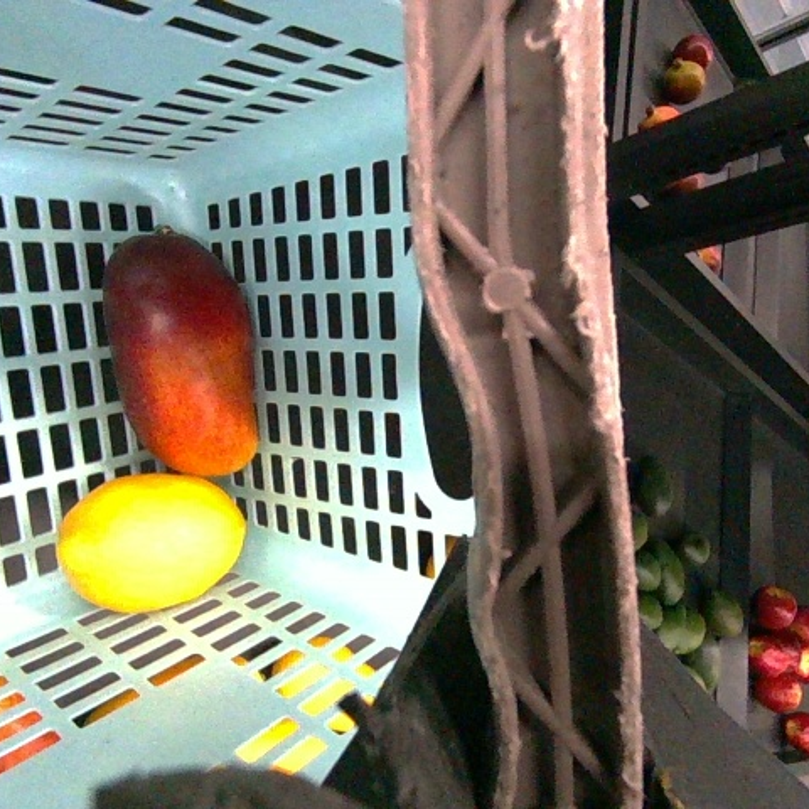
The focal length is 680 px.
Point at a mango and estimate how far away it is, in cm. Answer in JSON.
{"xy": [179, 324], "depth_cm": 28.5}
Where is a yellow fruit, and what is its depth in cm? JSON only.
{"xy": [149, 540], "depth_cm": 28.6}
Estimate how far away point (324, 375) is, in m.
0.309
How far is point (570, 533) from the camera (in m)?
0.068
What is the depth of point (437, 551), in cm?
29.2
